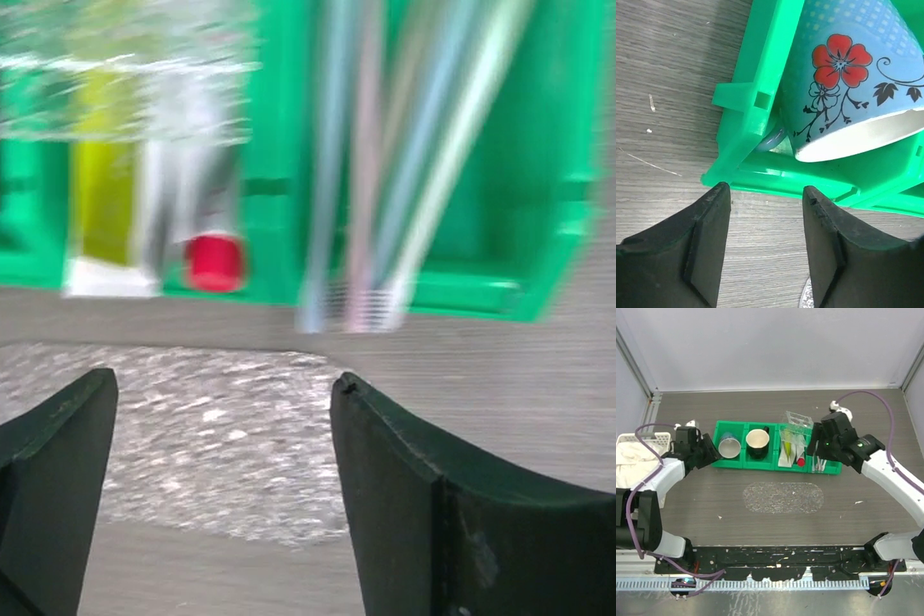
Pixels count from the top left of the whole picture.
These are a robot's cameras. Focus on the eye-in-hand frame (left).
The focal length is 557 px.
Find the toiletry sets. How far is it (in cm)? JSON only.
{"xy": [116, 191], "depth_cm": 24.8}
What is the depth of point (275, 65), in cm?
22.1
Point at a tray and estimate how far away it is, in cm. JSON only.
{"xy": [270, 241], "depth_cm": 23.9}
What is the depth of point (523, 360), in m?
0.283
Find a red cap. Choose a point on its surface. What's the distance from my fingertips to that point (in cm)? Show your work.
Where the fingertips would meet: at (219, 383), depth ≈ 14.9 cm
Red cap: at (214, 260), depth ≈ 24.9 cm
Ahead = object depth - fingertip depth = 24.9 - 14.9 = 10.0 cm
Right of the fingertips ≈ -0.4 cm
Down from the fingertips ≈ -4.2 cm
Total distance = √(ahead² + right² + down²) = √(10.0² + (-0.4)² + (-4.2)²) = 10.9 cm
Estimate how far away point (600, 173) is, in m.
0.261
